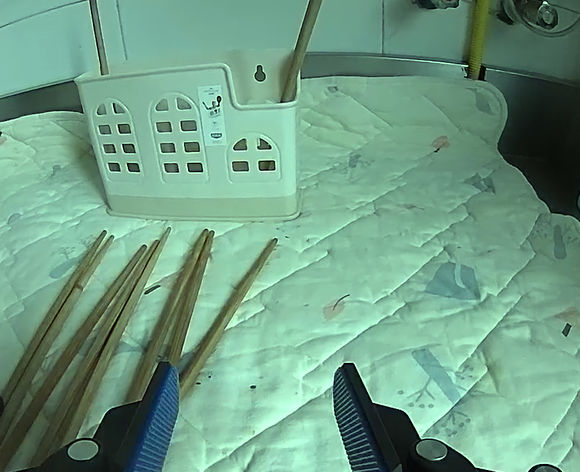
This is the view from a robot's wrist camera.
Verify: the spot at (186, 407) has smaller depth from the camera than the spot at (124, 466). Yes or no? no
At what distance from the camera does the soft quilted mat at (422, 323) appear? approximately 26.0 centimeters
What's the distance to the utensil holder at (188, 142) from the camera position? approximately 33.2 centimeters
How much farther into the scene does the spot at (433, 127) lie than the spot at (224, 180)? approximately 14.6 centimeters
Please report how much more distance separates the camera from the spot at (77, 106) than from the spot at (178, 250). approximately 15.3 centimeters
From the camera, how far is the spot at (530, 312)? approximately 26.2 centimeters
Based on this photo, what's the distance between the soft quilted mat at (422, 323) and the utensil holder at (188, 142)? approximately 23.1 centimeters
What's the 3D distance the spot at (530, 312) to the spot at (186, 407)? approximately 24.4 centimeters
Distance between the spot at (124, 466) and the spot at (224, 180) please approximately 29.9 centimeters
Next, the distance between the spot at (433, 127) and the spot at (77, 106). approximately 47.1 centimeters
